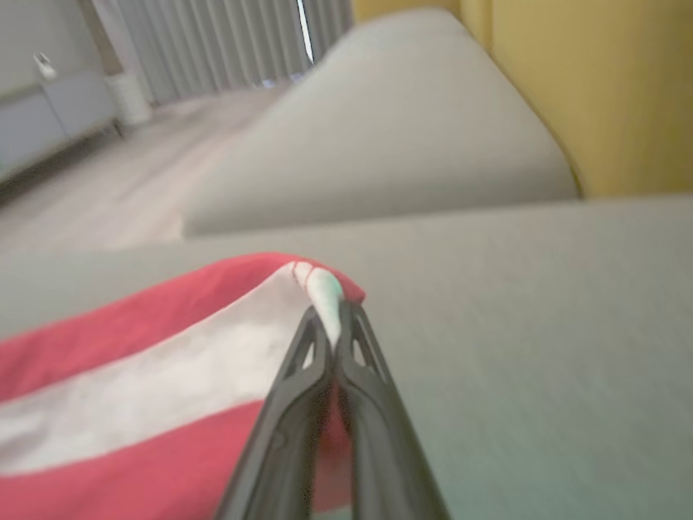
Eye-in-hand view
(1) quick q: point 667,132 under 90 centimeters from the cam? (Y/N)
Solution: Y.
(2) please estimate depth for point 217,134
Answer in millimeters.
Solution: It's about 2421 millimeters away.
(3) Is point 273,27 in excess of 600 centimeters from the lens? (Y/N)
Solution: N.
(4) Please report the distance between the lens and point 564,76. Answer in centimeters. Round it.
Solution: Close to 59 centimeters.
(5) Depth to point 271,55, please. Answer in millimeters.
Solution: It's about 3497 millimeters away.
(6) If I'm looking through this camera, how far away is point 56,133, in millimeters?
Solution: Roughly 2400 millimeters from the viewpoint.
